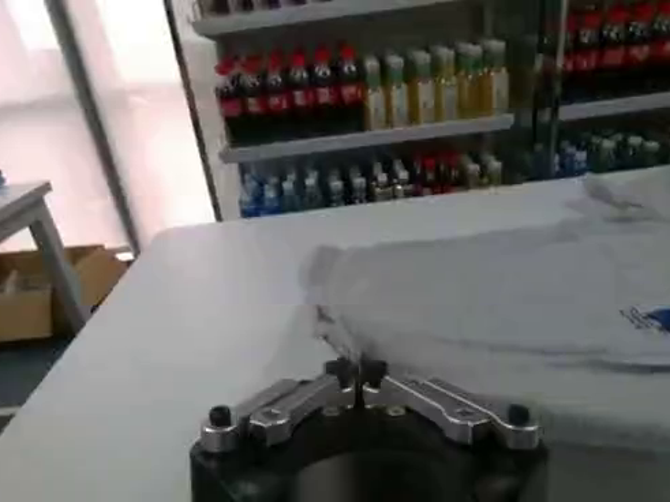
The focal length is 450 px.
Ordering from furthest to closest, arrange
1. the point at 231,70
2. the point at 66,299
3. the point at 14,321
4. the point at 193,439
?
the point at 14,321 > the point at 231,70 > the point at 66,299 > the point at 193,439

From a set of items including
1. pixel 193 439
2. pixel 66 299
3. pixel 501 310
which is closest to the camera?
pixel 193 439

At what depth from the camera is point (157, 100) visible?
6.409ft

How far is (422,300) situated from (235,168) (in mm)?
1458

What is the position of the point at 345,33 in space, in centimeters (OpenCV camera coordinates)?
(3.7, -74.8, 155.5)

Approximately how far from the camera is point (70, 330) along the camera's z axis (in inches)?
73.93

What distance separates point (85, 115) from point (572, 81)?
6.196 feet

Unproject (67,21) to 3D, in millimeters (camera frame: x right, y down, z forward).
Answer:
(-1074, -922, 1785)

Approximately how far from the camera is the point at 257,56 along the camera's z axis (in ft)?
4.58

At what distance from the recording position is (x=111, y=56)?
186.9 centimetres

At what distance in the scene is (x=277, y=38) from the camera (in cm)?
155.0

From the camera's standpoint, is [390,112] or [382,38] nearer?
[390,112]

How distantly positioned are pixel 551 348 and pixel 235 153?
3.925 feet

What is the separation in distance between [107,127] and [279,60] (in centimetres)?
106.4

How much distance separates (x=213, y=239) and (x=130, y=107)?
1.67m

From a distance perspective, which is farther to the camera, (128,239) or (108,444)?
(128,239)

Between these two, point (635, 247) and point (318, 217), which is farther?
point (318, 217)

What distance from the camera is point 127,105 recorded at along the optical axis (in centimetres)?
195.8

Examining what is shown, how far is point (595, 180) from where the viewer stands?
0.61 m

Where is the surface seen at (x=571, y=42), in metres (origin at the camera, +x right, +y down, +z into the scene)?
(0.680, -0.599, 1.307)

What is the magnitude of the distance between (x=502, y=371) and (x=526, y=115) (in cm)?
116.4

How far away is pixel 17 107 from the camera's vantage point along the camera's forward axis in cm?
194.4

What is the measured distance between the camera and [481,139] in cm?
160.9
